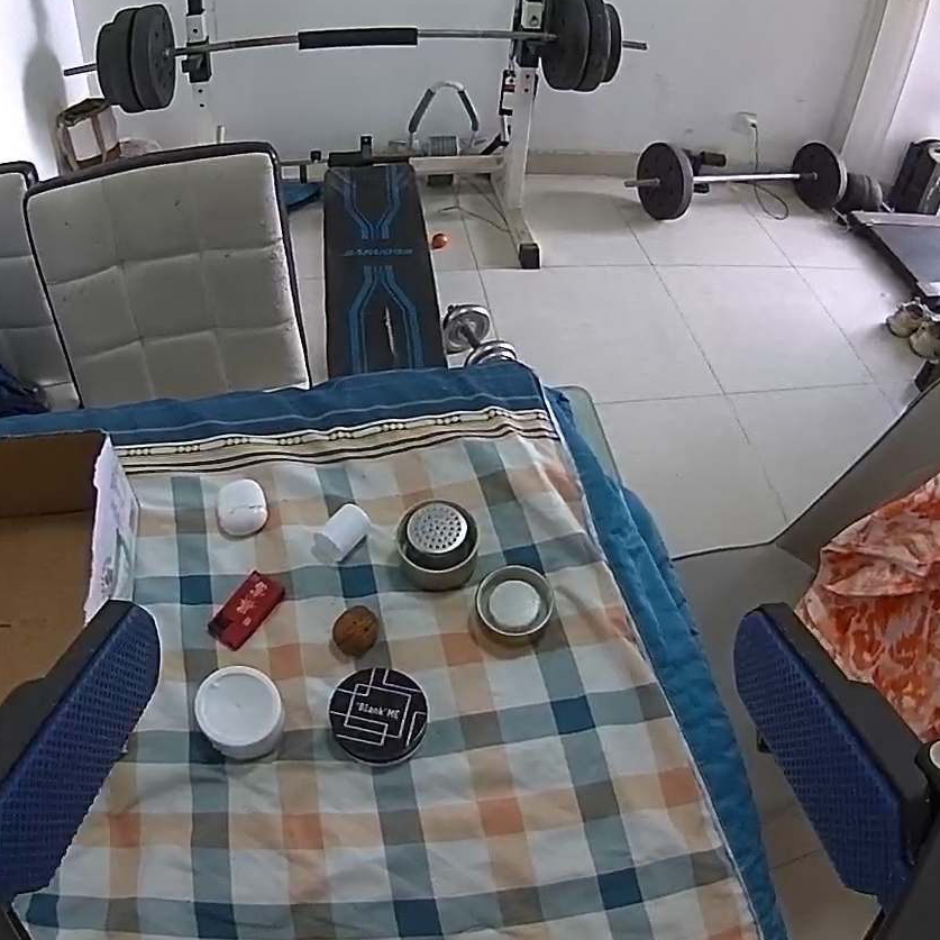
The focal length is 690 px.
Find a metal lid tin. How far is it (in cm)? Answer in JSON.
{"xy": [513, 604], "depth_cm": 55.9}
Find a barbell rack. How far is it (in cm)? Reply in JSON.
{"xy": [362, 39], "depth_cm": 173.1}
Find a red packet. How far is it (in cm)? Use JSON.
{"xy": [245, 610], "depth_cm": 54.7}
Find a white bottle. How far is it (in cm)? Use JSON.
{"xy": [340, 532], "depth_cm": 58.4}
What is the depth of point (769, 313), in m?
2.071
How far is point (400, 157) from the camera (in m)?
2.211
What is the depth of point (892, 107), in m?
2.338
